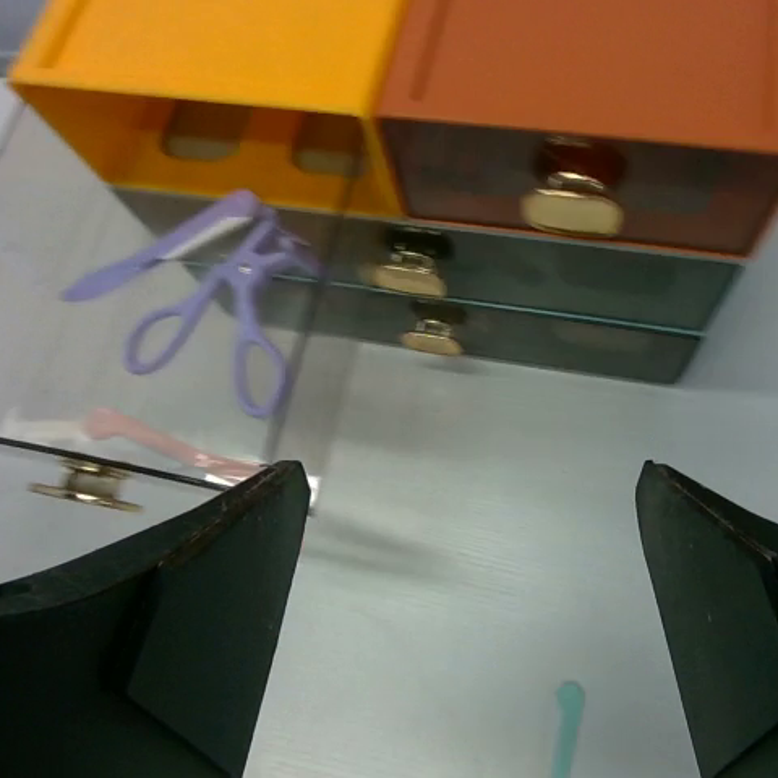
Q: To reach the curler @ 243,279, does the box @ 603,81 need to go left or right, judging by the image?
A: left
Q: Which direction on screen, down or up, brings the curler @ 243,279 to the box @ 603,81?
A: up
